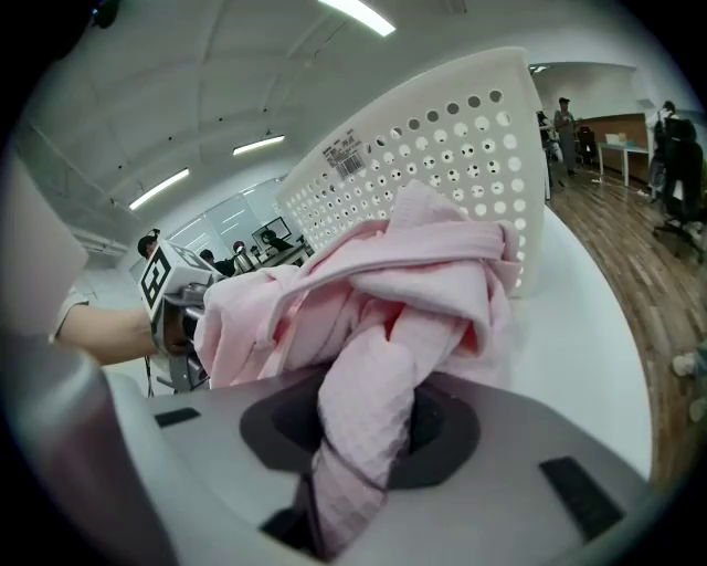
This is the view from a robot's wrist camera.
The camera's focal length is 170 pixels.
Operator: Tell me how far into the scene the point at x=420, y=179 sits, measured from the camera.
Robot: About 5.1 in
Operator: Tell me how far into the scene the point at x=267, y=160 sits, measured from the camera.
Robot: About 147.5 in
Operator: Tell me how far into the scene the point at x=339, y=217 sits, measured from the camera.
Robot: About 8.1 in
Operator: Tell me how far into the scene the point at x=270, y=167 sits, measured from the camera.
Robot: About 150.9 in
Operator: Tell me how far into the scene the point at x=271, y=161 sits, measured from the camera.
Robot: About 150.0 in
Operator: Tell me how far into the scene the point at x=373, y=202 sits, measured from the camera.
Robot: About 6.7 in
